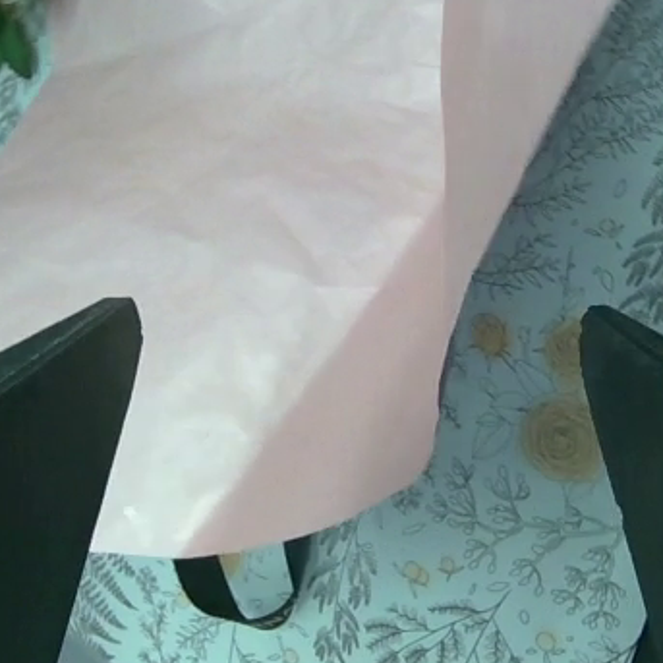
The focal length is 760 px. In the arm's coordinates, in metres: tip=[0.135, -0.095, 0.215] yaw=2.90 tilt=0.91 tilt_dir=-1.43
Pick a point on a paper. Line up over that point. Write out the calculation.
Paper: pixel (248, 151)
Where the gripper would land: (566, 247)
Offset right in the picture ≈ -0.142 m
Offset up in the picture ≈ 0.042 m
Picture right, in the arm's axes = (cos(yaw), sin(yaw)) = (cos(2.90), sin(2.90)) = (-0.971, 0.239)
Picture up, in the arm's axes = (-sin(yaw), cos(yaw)) = (-0.239, -0.971)
Move = offset right · picture right + offset up · picture up = -0.142 · (-0.971, 0.239) + 0.042 · (-0.239, -0.971) = (0.128, -0.075) m
Target = tip + move = (0.135, -0.095) + (0.128, -0.075) = (0.263, -0.170) m
Distance to move = √(0.128² + (-0.075)²) = 0.148 m
Lined up already (within 0.02 m)? 0.148 ≥ 0.02, so no
